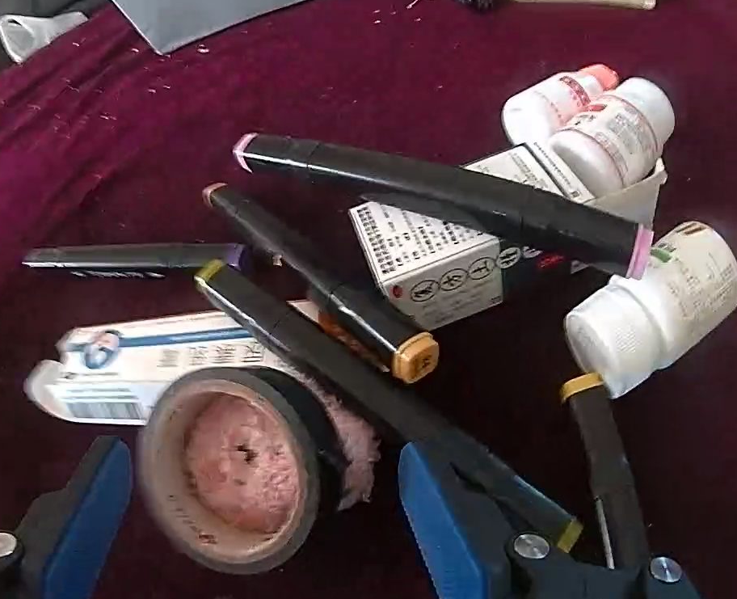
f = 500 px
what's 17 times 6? 17 times 6 is 102.
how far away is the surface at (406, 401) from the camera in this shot roughly 137 millimeters
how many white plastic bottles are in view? three bottles
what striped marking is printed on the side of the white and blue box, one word barcode
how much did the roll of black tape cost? Can't tell the price of the tape from a photo.
